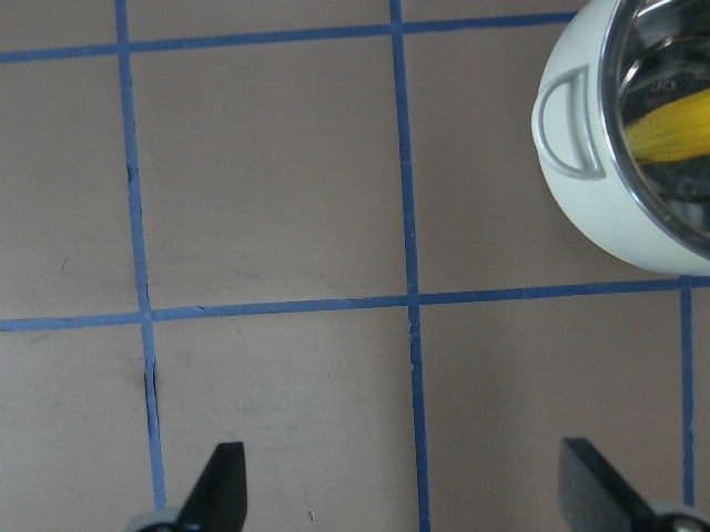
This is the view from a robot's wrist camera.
From where the picture was taken, the corn at <671, 133> is about 360 millimeters away.
The in-plane displacement between the gripper axis and the corn at <671, 133> amounts to 209 millimeters right and 130 millimeters up.
